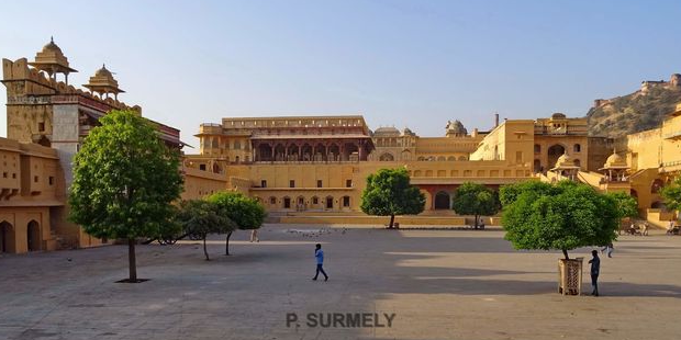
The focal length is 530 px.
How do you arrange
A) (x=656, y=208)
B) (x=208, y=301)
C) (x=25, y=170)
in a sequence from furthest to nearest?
(x=656, y=208) → (x=25, y=170) → (x=208, y=301)

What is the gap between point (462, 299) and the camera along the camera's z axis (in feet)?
41.2

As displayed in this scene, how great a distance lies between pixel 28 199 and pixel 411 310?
21390mm

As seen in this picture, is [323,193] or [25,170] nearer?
[25,170]

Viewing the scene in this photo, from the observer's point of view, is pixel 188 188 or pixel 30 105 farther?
pixel 188 188

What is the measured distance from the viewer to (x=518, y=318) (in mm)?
10570

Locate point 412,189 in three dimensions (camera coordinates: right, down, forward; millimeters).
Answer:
(5977, 1598, 43625)

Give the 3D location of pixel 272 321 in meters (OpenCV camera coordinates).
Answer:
(-1.33, 3.00, 10.35)

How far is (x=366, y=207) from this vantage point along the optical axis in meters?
43.6

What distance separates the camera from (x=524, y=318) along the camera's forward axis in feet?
34.7

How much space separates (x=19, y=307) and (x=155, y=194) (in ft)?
16.1

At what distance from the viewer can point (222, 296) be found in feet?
42.7

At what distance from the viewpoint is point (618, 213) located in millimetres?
13172

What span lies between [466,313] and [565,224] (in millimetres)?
3862

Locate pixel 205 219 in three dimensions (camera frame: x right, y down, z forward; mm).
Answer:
(-5069, 1883, 19781)

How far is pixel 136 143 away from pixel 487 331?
11277 millimetres

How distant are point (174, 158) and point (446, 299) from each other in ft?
31.1

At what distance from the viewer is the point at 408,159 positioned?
238ft

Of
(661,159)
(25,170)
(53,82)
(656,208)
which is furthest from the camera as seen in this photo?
(661,159)

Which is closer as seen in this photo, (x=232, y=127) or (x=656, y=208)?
(x=656, y=208)

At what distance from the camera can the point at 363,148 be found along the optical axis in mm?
66438

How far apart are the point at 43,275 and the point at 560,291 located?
15706 millimetres

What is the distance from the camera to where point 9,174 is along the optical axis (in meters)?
23.5
